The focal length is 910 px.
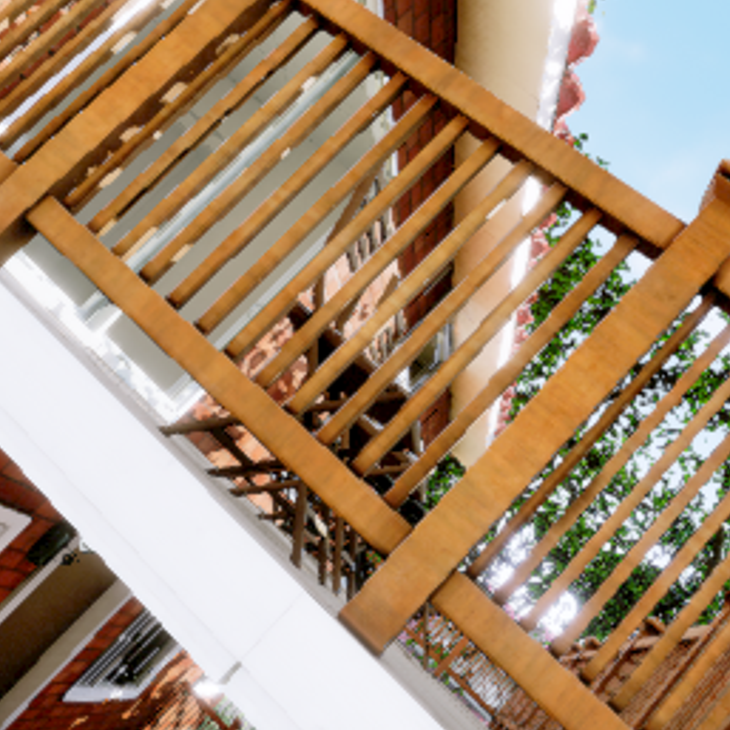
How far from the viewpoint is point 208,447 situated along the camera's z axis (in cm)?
650

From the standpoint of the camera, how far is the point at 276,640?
1454 mm

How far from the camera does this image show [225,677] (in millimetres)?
1469

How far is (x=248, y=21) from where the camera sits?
6.45ft

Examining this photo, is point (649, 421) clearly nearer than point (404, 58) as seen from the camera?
Yes

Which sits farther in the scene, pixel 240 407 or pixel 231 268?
pixel 231 268

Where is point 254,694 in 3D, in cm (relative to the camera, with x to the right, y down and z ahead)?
(-18, 51, 144)

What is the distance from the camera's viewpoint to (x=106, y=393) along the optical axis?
1.61 meters

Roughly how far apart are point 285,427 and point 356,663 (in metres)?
0.42

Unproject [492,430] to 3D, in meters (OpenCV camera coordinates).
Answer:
(1.67, 0.84, 12.25)

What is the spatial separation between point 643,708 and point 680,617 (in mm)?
2391

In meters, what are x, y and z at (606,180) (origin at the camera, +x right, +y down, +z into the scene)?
(0.45, -0.36, 1.74)

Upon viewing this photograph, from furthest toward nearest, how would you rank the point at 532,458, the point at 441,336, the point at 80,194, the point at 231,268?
the point at 441,336 → the point at 231,268 → the point at 80,194 → the point at 532,458

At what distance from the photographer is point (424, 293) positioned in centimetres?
807

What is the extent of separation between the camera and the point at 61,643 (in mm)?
7044

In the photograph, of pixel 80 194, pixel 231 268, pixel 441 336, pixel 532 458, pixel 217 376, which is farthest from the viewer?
pixel 441 336

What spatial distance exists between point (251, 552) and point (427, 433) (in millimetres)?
10923

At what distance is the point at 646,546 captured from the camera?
5.04 ft

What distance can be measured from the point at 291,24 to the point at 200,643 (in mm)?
6265

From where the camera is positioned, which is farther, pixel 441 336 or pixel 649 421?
pixel 441 336

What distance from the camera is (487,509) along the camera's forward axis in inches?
60.9

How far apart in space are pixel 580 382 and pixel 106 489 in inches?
33.1

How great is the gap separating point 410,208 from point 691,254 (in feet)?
16.0
